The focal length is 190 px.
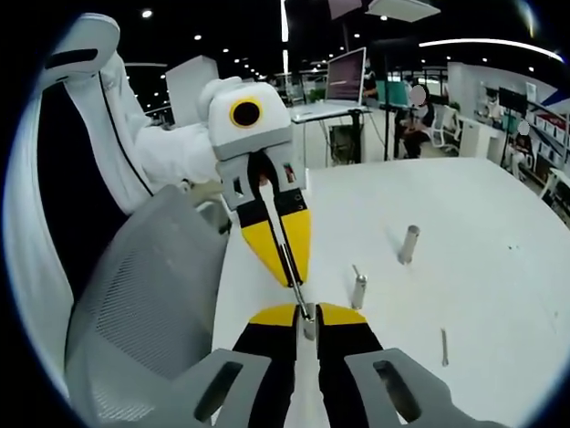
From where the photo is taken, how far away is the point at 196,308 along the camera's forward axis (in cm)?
25.1

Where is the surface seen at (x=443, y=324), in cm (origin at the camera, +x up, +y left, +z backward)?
(-14.4, -20.5, -15.7)

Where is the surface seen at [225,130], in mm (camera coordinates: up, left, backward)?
(70, 51, -148)

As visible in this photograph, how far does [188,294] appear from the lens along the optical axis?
0.25 meters

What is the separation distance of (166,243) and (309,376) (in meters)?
0.27

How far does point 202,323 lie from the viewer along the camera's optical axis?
246mm

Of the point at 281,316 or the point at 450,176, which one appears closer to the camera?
the point at 281,316

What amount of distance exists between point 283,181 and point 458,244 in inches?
13.67

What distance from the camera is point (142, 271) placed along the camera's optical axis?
203 millimetres

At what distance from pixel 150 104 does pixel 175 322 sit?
506.9 centimetres

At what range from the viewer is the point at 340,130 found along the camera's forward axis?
2322mm

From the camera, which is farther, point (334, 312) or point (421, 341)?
point (421, 341)

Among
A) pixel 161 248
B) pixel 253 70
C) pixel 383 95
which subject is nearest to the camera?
pixel 161 248

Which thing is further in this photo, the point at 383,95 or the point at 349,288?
the point at 383,95

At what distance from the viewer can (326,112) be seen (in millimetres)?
577

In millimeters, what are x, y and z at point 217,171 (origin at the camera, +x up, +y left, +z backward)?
(41, 64, -173)

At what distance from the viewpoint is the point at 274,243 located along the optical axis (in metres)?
0.12

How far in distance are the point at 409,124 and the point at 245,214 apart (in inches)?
101.63

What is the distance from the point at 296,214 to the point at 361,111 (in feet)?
2.02

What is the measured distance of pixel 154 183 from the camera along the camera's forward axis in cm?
29.3

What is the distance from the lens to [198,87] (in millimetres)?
3206

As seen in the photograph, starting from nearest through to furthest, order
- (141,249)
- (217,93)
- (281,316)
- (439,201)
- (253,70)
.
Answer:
(281,316)
(217,93)
(141,249)
(439,201)
(253,70)

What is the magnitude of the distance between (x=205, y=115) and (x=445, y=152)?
130.32 inches
